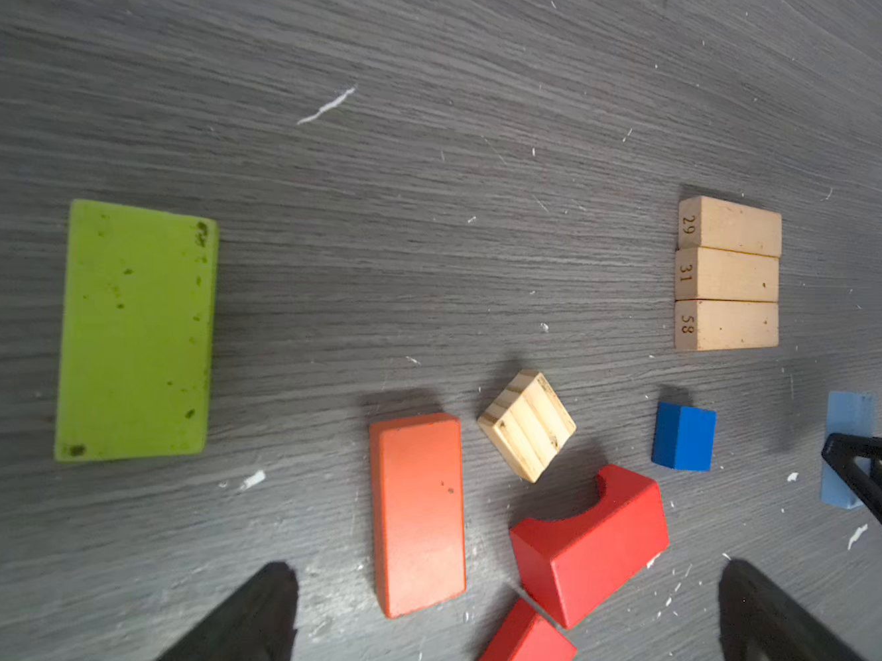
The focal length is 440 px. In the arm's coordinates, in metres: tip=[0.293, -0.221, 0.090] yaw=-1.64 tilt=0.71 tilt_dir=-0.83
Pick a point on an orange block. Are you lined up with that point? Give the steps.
Orange block: at (417, 461)
Spot straight below the gripper: (401, 504)
Error right in the picture ≈ 0.005 m
Error up in the picture ≈ 0.013 m
Picture right, in the arm's axes = (cos(yaw), sin(yaw)) = (cos(-1.64), sin(-1.64)) = (-0.069, -0.998)
Picture up, in the arm's axes = (-sin(yaw), cos(yaw)) = (0.998, -0.069)
Move = error right * picture right + error up * picture up = 0.005 * (-0.069, -0.998) + 0.013 * (0.998, -0.069) = (0.013, -0.006) m
Target = tip + move = (0.293, -0.221) + (0.013, -0.006) = (0.306, -0.227) m
Distance to move = sqrt(0.013^2 + (-0.006)^2) = 0.014 m
Lined up (within 0.02 m)? 0.014 < 0.02, so yes
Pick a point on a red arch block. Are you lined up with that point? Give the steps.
Red arch block: at (581, 555)
Spot straight below the gripper: (401, 504)
Error right in the picture ≈ 0.066 m
Error up in the picture ≈ -0.026 m
Picture right, in the arm's axes = (cos(yaw), sin(yaw)) = (cos(-1.64), sin(-1.64)) = (-0.069, -0.998)
Picture up, in the arm's axes = (-sin(yaw), cos(yaw)) = (0.998, -0.069)
Move = error right * picture right + error up * picture up = 0.066 * (-0.069, -0.998) + (-0.026) * (0.998, -0.069) = (-0.031, -0.064) m
Target = tip + move = (0.293, -0.221) + (-0.031, -0.064) = (0.262, -0.285) m
Distance to move = sqrt((-0.031)^2 + (-0.064)^2) = 0.071 m
Lined up (within 0.02 m)? 0.071 >= 0.02, so no
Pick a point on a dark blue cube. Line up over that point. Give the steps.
Dark blue cube: at (687, 425)
Spot straight below the gripper: (401, 504)
Error right in the picture ≈ 0.146 m
Error up in the picture ≈ 0.012 m
Picture right, in the arm's axes = (cos(yaw), sin(yaw)) = (cos(-1.64), sin(-1.64)) = (-0.069, -0.998)
Picture up, in the arm's axes = (-sin(yaw), cos(yaw)) = (0.998, -0.069)
Move = error right * picture right + error up * picture up = 0.146 * (-0.069, -0.998) + 0.012 * (0.998, -0.069) = (0.002, -0.147) m
Target = tip + move = (0.293, -0.221) + (0.002, -0.147) = (0.295, -0.368) m
Distance to move = sqrt(0.002^2 + (-0.147)^2) = 0.147 m
Already lined up (within 0.02 m)? 0.147 >= 0.02, so no
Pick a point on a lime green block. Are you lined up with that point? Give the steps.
Lime green block: at (134, 387)
Spot straight below the gripper: (401, 504)
Error right in the picture ≈ -0.070 m
Error up in the picture ≈ 0.039 m
Picture right, in the arm's axes = (cos(yaw), sin(yaw)) = (cos(-1.64), sin(-1.64)) = (-0.069, -0.998)
Picture up, in the arm's axes = (-sin(yaw), cos(yaw)) = (0.998, -0.069)
Move = error right * picture right + error up * picture up = -0.070 * (-0.069, -0.998) + 0.039 * (0.998, -0.069) = (0.044, 0.067) m
Target = tip + move = (0.293, -0.221) + (0.044, 0.067) = (0.337, -0.154) m
Distance to move = sqrt(0.044^2 + 0.067^2) = 0.080 m
Lined up (within 0.02 m)? 0.080 >= 0.02, so no
